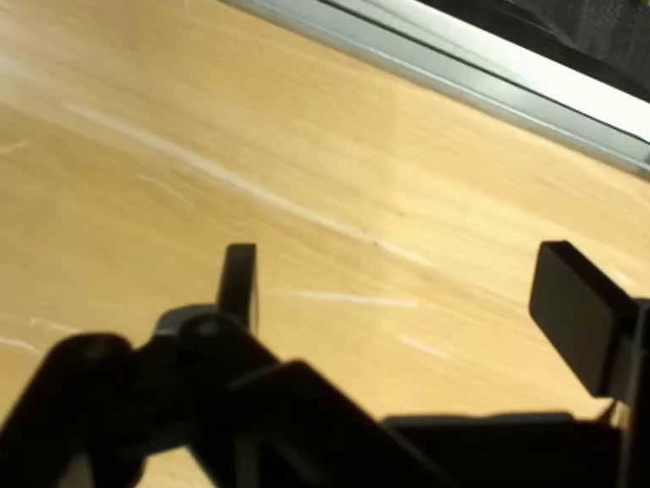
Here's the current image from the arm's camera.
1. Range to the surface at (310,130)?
About 26.3 cm from the camera.
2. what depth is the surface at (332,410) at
Roughly 8.6 cm.
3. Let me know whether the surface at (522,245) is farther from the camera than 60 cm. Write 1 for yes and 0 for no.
0
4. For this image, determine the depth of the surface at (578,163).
Estimated at 25.3 cm.
